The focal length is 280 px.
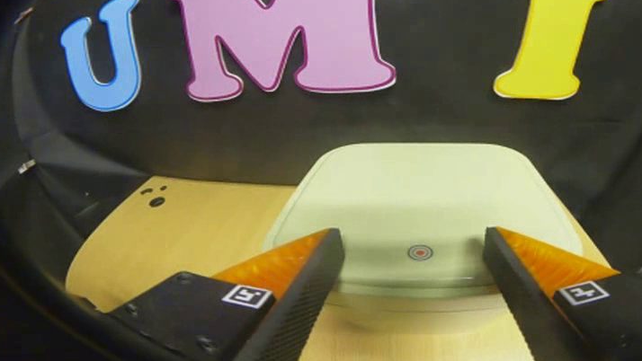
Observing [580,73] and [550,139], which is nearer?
[580,73]

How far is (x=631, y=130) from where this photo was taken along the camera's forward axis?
28.2cm

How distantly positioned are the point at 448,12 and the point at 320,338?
1.848 ft

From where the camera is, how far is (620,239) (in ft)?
1.190

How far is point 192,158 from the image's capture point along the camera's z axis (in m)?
0.663

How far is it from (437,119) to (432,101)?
0.042 metres

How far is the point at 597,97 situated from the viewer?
10.83 inches

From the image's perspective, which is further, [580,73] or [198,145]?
[198,145]

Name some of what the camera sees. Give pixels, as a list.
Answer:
- pale lid [419,198]

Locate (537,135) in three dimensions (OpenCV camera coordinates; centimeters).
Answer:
(40.4, -9.0, 38.9)

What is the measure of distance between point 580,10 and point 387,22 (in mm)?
320

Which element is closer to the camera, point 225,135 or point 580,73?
point 580,73

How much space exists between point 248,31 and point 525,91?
1.560ft

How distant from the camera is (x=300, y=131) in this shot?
0.509 m

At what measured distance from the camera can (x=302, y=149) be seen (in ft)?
1.803

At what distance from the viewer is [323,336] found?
0.337m

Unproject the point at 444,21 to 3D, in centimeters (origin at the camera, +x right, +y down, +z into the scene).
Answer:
(15.4, -25.0, 28.4)

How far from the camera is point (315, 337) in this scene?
0.337 metres
